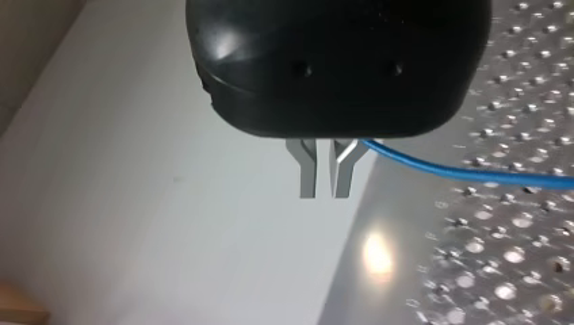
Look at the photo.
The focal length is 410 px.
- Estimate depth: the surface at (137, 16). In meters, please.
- Approximately 1.874 m
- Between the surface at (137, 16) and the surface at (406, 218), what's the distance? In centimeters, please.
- Approximately 194.4 cm
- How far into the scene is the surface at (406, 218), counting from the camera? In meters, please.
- Approximately 0.252 m
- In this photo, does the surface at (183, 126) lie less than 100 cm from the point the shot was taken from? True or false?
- False
